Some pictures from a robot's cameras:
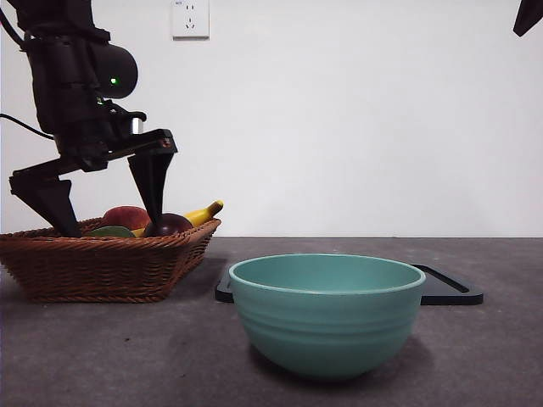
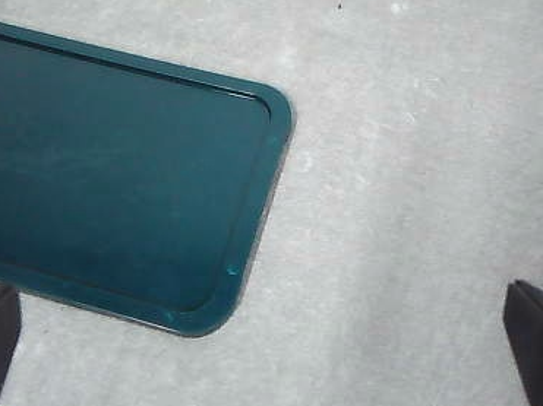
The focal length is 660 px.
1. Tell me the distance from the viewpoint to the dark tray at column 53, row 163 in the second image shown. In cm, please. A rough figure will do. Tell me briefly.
40 cm from the camera.
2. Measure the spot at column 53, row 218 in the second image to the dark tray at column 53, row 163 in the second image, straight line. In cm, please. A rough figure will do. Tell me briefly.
Just about 4 cm.
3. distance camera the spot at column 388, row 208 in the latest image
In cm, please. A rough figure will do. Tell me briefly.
39 cm or so.
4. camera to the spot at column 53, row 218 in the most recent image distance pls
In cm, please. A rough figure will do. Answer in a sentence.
The camera is 38 cm from the spot at column 53, row 218 in the most recent image.
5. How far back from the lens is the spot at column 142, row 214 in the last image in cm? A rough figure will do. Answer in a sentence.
That's 38 cm.
